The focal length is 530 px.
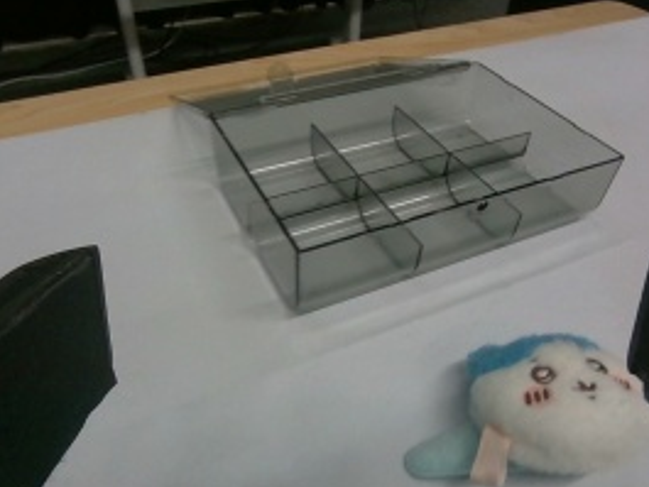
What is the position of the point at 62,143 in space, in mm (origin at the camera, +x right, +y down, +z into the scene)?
(-173, -66, 348)

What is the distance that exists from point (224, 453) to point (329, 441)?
3.9 centimetres

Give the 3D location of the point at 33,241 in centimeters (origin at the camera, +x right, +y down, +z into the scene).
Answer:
(-15.3, -0.1, 27.6)

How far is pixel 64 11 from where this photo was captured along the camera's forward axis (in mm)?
1959

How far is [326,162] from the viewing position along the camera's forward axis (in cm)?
31.5

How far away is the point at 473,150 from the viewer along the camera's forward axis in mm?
312

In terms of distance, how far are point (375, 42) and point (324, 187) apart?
309 mm

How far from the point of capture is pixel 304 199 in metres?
0.282

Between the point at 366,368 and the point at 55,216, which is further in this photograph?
the point at 55,216

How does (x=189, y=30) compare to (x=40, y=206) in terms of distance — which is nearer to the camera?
(x=40, y=206)

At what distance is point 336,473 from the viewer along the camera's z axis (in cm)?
19.0

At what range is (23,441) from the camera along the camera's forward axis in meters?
0.064

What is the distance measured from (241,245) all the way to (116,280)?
6.4cm

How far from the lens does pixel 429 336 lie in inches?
9.37

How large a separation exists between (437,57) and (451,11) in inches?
86.79

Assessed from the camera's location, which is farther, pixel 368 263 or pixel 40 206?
pixel 40 206

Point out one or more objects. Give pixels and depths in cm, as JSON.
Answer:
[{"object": "plush toy", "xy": [547, 409], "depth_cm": 17.8}, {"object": "divided box", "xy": [405, 194], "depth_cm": 30.4}]

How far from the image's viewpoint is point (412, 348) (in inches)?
9.15
